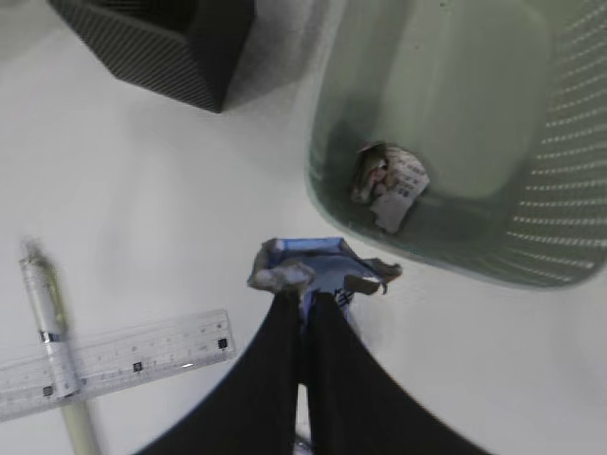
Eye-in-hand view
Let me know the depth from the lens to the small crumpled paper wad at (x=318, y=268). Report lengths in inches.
About 4.7 in from the camera.
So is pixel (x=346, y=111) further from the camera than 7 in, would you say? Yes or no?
Yes.
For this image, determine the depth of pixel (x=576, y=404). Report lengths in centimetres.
Looks like 28.9 cm.
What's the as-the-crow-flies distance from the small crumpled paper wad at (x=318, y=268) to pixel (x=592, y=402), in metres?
Somewhere around 0.264 m.
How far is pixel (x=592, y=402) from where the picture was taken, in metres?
0.290 m, roughly.
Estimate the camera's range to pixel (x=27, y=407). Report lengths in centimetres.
That's 27.1 cm.
